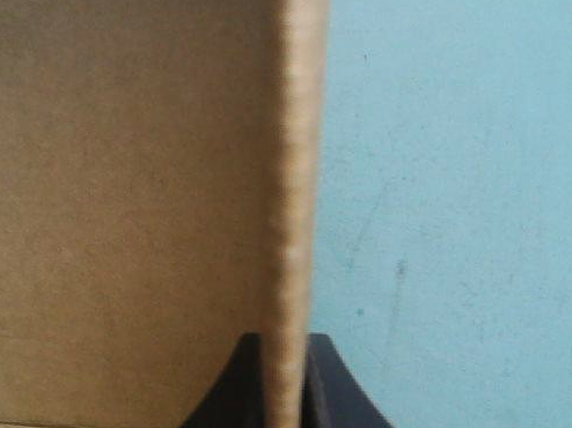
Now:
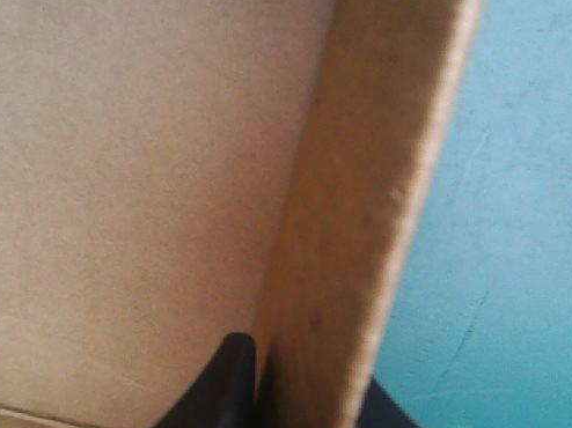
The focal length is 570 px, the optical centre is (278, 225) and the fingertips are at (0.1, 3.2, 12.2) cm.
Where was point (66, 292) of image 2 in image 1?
[80, 310]
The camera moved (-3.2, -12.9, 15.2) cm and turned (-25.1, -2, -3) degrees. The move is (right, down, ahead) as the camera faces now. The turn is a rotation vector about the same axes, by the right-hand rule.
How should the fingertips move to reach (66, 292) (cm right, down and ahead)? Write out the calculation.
Match in image 1: (80, 310)
Lens distortion: small
Without the rotation = (80, 310) rotated by (25.1, 2, 3) degrees = (98, 45)
Parallax in y = 45 - 292 = -247 px
Pixels from centre = 45 - 225 = -180 px
Depth = (focal length * move down - pixels from centre * move ahead) / parallax = (570 * (-12.9) - (-180) * 15.2) / (-247) = (-7353 - (-2736)) / (-247) = -4617 / (-247) = 18.7 cm
Right of the camera = (x - centre x) * depth / focal length = (66 - 278) * 18.7 / 570 = -7.0 cm
Down from the camera = (y - centre y) * depth / focal length = (292 - 225) * 18.7 / 570 = 2.2 cm
From the fingertips = (right, down, depth) - fingertips = (-7.0, 2.2, 18.7) - (0.1, 3.2, 12.2) = (-7.1, -1.0, 6.5) cm
Would the fingertips close on that exact spot? no
